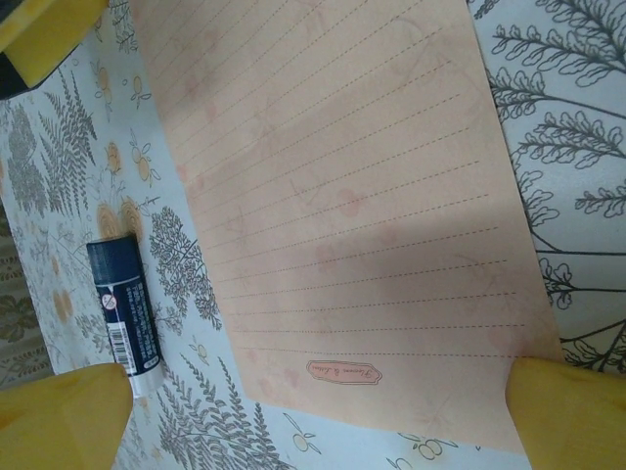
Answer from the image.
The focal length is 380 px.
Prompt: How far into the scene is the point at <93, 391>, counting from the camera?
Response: About 3.1 in.

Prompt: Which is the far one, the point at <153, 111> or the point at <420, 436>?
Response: The point at <153, 111>.

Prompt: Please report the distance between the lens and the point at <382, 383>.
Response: About 4.8 in.

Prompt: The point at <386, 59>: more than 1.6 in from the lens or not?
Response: Yes.

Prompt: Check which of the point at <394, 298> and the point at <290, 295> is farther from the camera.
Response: The point at <290, 295>.

